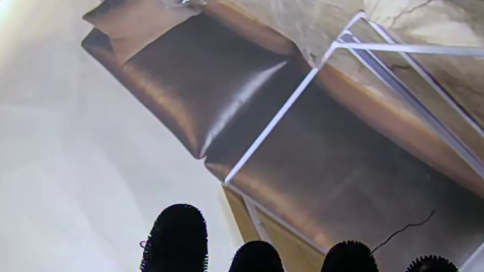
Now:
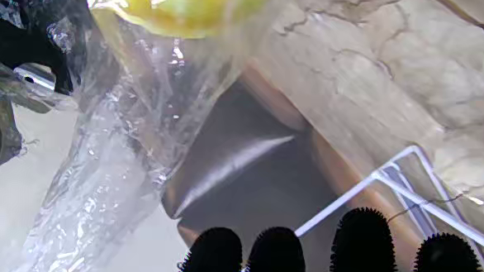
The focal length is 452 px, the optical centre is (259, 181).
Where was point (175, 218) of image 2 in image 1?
[201, 158]
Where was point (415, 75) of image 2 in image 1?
out of view
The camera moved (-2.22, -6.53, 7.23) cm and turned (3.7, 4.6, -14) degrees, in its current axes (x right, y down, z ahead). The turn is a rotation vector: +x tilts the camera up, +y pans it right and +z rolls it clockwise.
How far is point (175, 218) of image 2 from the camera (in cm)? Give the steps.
Same point in image 1: (201, 158)
Lens distortion: small
With the camera's turn undone = (201, 158) rotated by (-3.7, -4.6, 14) degrees = (168, 169)
Shift in y = 169 - 218 = -49 px
Pixels from centre = 169 - 181 = -12 px
Depth = (focal length · move down - pixels from centre · move ahead) / shift = (452 · (-6.53) - (-12) · 7.23) / (-49) = (-2951.56 - (-86.76)) / (-49) = -2864.8 / (-49) = 58.5 cm
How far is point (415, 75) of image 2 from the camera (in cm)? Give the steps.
Same point in image 1: out of view, so can't triangulate
Depth by eye ≈ 21.1 cm
